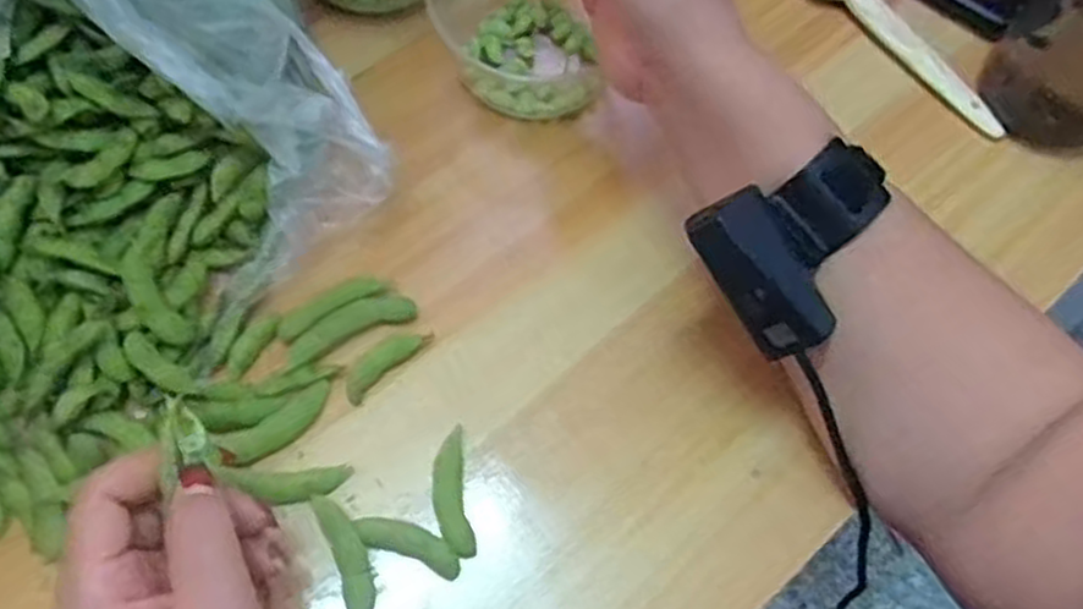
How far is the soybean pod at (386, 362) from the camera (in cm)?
42.2
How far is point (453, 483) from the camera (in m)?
0.40
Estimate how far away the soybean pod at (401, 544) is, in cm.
38.3
